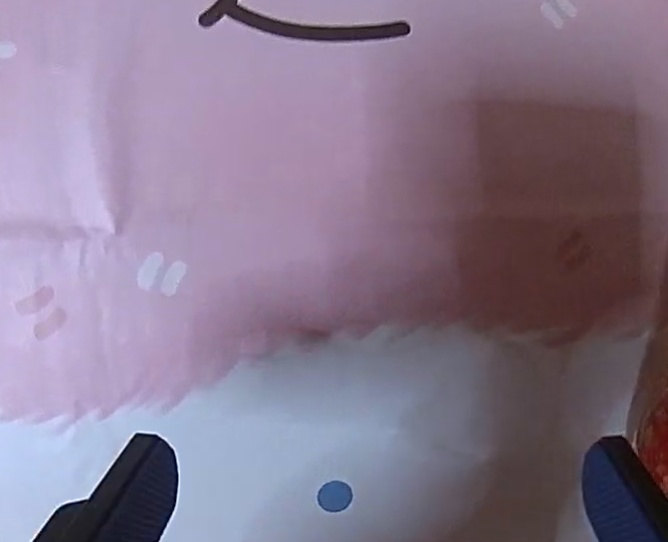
Estimate the camera's range to the cartoon-face table cover near (251, 195). Measure in mm.
205 millimetres
Based on this photo, what's the distance between the cartoon-face table cover near (251, 195) and the point at (0, 5)? Measure in mm.
118 millimetres
Estimate, in the real 3D scene, the distance from the point at (365, 161) to the point at (466, 309). Measure in mm.
66 millimetres
What is the depth value of the point at (466, 309)? Measure in mm.
225 millimetres
Checking: how far is the point at (415, 538) from my camera right now? Measure in mm.
230 millimetres
I want to know how far the point at (415, 538) is from the point at (415, 47). Measure in mm.
191 millimetres
Guess how far the point at (0, 5) is from the lens. Measure in mm.
181 millimetres
